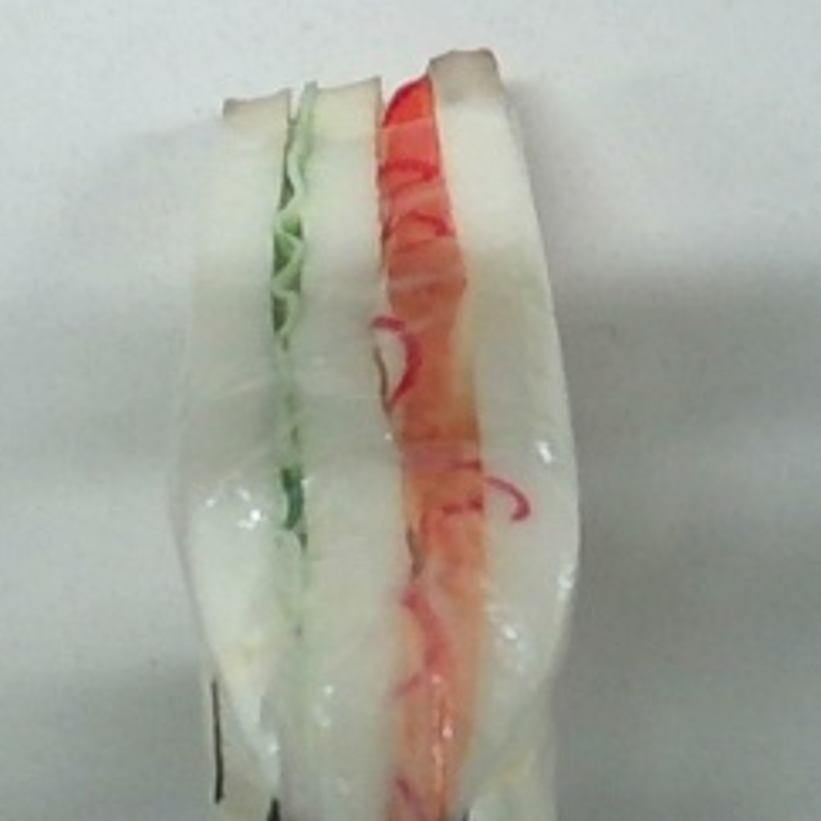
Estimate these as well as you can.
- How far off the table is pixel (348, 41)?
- 0 cm
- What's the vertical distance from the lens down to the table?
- 25 cm
